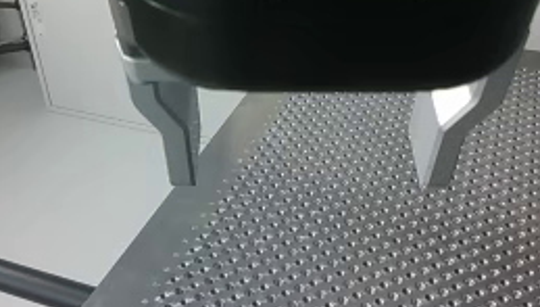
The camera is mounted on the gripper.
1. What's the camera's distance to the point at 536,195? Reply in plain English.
The point at 536,195 lies at roughly 67.4cm from the camera.
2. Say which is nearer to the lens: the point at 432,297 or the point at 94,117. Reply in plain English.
When the point at 432,297 and the point at 94,117 are compared by distance to the camera, the closer is the point at 432,297.
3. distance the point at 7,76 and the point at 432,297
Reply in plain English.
The distance of the point at 7,76 from the point at 432,297 is about 210.5cm.
